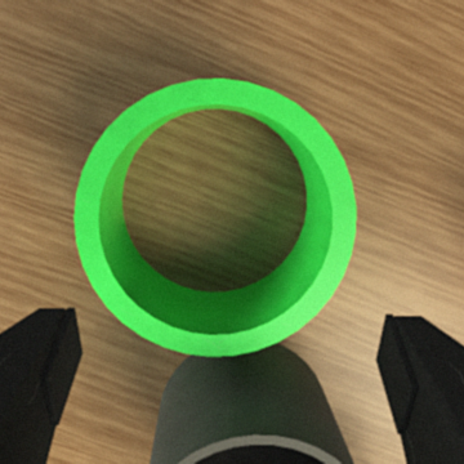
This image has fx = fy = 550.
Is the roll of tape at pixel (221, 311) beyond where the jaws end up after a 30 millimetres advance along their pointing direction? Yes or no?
Yes
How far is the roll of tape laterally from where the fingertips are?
4 millimetres to the left
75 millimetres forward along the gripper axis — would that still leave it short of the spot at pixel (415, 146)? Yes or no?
Yes
